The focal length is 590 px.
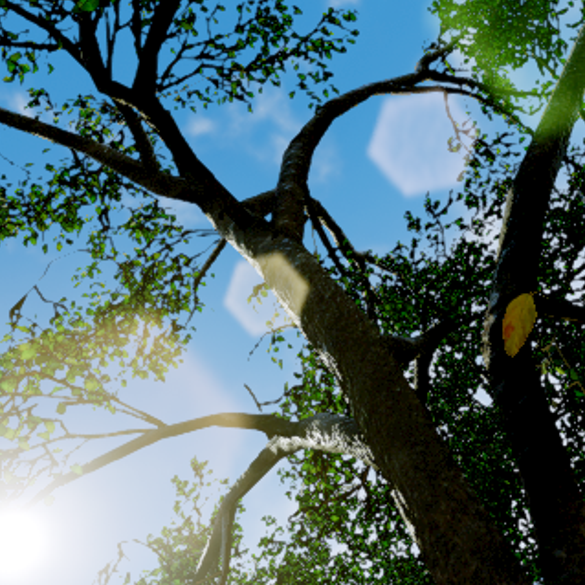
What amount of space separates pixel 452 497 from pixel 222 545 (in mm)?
4511

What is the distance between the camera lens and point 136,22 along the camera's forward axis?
437 cm

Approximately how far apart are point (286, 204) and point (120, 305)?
5.32m

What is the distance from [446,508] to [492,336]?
0.84 meters

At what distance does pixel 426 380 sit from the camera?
14.5 feet

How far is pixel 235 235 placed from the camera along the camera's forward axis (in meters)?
4.63

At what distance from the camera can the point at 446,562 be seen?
8.29 feet

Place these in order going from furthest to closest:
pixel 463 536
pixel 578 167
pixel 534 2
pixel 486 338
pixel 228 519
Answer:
pixel 534 2 → pixel 578 167 → pixel 228 519 → pixel 486 338 → pixel 463 536

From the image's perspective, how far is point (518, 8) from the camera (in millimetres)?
9092

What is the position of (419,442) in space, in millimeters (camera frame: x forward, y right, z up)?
(2783, 600, -687)

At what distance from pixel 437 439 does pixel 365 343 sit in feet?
1.97

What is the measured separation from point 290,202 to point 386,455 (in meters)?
2.15

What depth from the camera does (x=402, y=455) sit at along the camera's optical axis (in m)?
2.77

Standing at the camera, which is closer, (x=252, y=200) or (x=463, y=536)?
(x=463, y=536)

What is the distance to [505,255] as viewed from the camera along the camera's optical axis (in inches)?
117

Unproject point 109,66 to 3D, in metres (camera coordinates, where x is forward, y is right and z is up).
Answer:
(5.22, -1.63, 2.04)

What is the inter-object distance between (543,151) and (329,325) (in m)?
1.50

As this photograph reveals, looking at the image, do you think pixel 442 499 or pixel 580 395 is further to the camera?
pixel 580 395

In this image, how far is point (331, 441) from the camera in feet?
12.8

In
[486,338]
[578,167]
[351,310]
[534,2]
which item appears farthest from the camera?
[534,2]

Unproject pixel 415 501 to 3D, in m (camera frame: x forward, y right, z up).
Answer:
(2.68, 0.56, -0.91)

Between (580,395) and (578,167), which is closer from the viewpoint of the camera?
(580,395)

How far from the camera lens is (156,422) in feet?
16.3
